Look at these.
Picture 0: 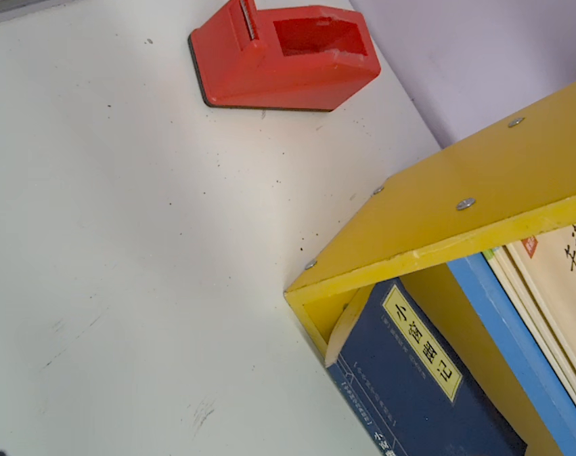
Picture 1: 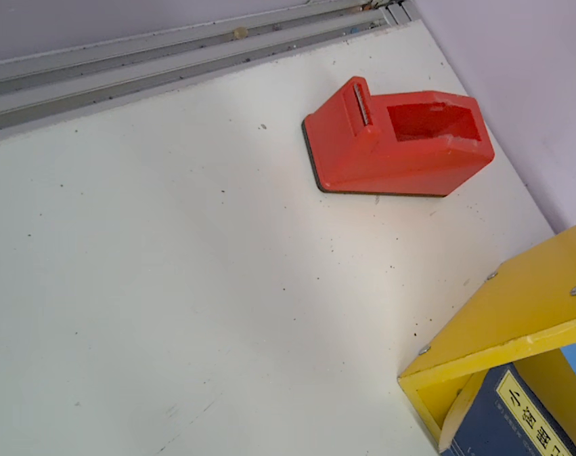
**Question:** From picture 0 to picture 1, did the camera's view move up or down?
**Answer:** up

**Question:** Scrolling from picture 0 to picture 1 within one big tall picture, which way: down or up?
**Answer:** up

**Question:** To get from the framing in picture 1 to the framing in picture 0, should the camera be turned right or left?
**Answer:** right

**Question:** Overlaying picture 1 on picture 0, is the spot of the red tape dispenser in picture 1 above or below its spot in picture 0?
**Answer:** below

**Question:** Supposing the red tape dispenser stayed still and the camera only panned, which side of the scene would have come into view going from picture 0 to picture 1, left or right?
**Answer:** left

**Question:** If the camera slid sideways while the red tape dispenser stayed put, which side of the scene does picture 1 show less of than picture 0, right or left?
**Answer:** right

